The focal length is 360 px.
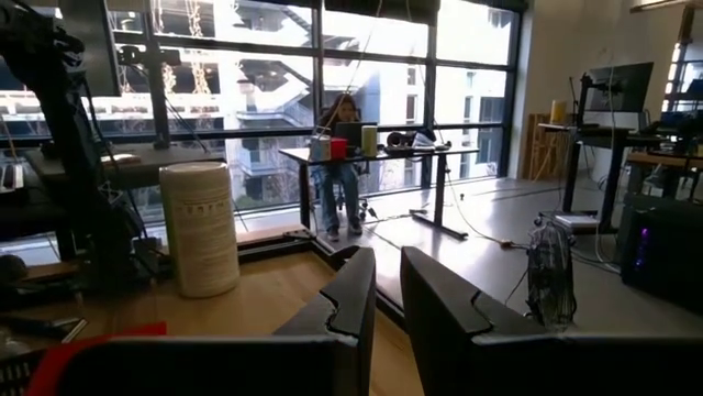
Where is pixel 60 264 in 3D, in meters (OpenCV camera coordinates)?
(-0.572, 0.128, 0.675)

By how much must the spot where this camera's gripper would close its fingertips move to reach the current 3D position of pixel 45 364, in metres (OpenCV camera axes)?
(-0.331, 0.151, 0.250)

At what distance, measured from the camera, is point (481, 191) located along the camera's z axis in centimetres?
452.8

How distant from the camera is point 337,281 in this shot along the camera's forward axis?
0.262ft

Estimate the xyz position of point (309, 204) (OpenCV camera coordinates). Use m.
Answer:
(-0.397, 0.049, 2.846)

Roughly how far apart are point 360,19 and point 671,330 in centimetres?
350.5

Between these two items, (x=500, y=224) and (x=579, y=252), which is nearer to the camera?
(x=579, y=252)

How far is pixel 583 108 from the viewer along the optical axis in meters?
3.053

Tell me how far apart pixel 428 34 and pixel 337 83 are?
1.235 metres

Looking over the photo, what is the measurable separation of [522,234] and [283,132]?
2.457 m

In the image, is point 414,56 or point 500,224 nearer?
point 500,224

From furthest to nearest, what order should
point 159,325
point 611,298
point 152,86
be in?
1. point 611,298
2. point 152,86
3. point 159,325

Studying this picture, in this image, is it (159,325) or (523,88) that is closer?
(159,325)

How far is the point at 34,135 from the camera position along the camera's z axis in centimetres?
261.4

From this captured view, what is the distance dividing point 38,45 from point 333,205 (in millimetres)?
2684

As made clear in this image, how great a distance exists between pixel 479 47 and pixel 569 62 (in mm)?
1183

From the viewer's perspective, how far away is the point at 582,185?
3.929m

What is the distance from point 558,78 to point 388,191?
8.632 ft

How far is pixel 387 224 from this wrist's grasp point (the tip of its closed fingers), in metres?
3.421

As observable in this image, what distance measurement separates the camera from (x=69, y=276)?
2.028ft

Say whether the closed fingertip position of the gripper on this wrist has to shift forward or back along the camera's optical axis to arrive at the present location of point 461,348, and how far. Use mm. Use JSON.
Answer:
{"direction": "back", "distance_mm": 48}

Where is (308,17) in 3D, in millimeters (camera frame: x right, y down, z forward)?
(-494, -1750, 3429)

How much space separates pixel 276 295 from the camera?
0.605 m

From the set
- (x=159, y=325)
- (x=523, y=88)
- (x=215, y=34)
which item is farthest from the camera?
(x=523, y=88)

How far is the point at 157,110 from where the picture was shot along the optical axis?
57.74 inches

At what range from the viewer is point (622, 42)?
426.4 centimetres

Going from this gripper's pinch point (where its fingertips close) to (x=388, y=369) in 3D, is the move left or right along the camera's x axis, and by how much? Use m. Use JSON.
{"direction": "right", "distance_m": 0.025}
